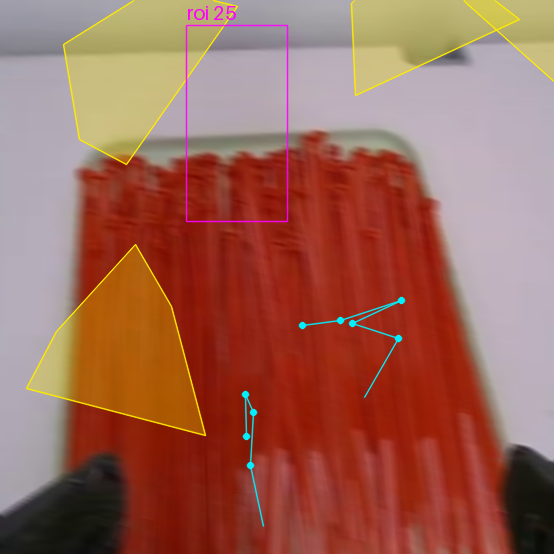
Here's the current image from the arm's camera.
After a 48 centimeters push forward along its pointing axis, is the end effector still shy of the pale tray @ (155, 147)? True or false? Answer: False
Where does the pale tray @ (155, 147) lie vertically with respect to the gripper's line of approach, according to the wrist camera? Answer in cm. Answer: 1.4 centimeters up
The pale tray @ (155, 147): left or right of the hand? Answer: Left
